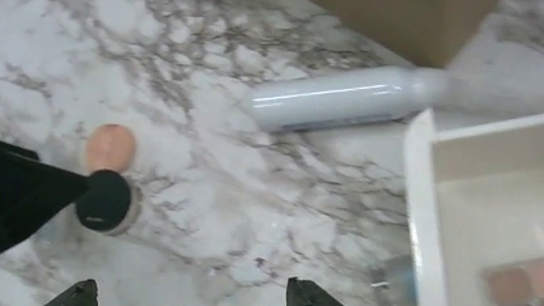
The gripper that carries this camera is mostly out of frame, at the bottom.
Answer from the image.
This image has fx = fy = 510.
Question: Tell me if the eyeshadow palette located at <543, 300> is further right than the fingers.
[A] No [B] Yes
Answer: [B]

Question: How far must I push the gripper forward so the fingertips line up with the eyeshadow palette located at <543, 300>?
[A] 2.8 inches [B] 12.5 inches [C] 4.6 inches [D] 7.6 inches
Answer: [A]

